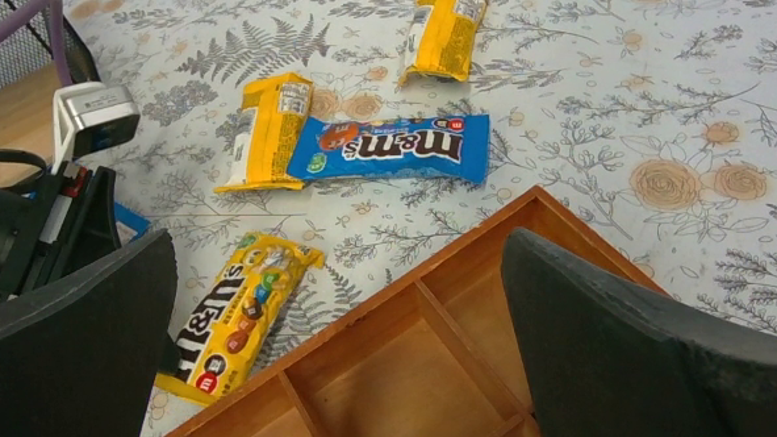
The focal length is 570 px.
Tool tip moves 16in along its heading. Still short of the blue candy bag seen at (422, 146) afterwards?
No

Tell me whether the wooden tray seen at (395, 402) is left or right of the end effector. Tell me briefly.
Confirmed: right.

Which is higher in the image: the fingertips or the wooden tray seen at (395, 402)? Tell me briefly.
The fingertips are higher in the image.

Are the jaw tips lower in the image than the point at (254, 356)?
No.

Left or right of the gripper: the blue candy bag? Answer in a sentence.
I'd say right.

